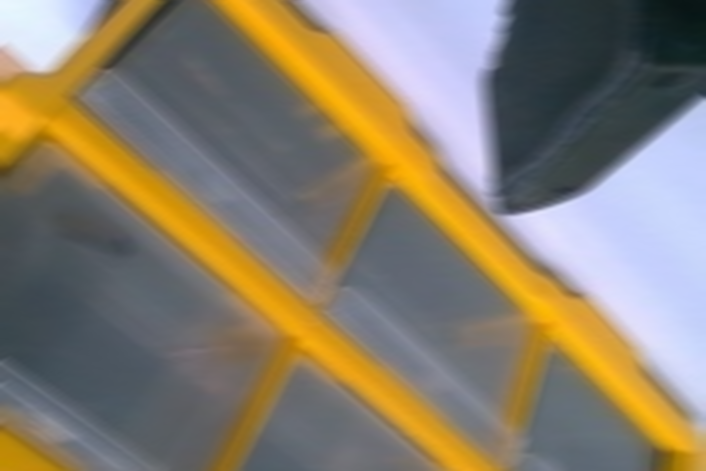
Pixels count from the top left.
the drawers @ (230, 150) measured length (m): 0.111
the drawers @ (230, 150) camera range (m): 0.249
